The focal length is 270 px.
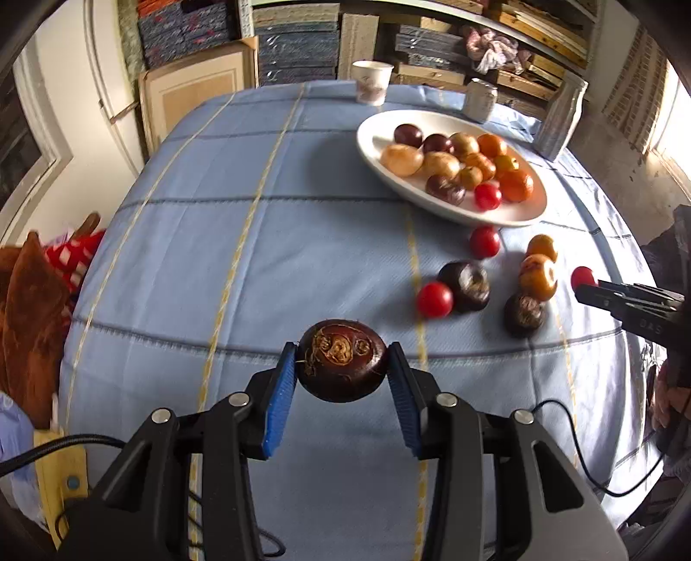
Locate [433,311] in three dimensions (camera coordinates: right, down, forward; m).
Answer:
(0.068, 0.020, 0.187)

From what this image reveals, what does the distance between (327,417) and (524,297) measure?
0.604ft

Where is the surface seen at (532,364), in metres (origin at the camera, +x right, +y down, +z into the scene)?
(0.164, 0.069, 0.178)

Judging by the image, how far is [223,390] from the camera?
0.166 metres

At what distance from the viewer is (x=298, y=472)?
140 mm

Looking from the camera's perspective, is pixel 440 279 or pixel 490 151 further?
pixel 490 151

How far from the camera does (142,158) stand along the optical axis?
3.428ft

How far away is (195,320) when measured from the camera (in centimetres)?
19.3

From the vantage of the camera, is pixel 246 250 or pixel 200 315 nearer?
pixel 200 315

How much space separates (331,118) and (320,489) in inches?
18.70

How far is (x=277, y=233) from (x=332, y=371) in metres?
0.169

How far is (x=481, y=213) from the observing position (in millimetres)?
252

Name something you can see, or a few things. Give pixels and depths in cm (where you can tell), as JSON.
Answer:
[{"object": "dark brown round fruit", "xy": [342, 367], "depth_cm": 10.6}, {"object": "brown cloth", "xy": [30, 311]}]

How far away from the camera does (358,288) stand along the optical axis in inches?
8.39

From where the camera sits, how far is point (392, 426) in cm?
15.9

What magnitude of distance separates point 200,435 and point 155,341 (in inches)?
6.33

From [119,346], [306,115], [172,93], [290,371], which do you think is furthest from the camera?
[172,93]

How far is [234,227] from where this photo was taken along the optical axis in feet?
0.800
